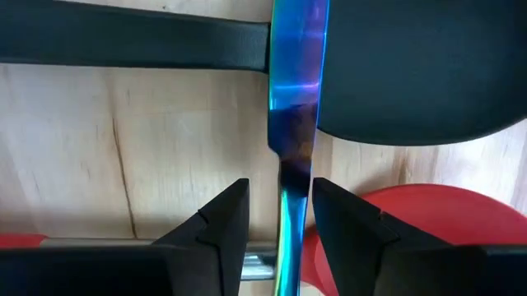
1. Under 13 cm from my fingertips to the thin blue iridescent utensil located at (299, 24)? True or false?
True
